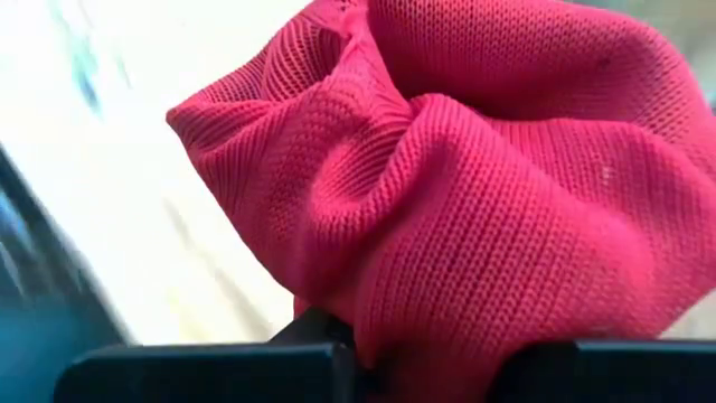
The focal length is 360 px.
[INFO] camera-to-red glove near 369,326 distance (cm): 6.3
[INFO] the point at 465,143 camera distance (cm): 6.1
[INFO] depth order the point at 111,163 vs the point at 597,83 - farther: point at 111,163
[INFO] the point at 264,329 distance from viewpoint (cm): 28.4
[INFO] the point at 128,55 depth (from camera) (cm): 34.9
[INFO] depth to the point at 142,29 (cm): 35.3
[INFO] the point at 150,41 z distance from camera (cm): 35.0
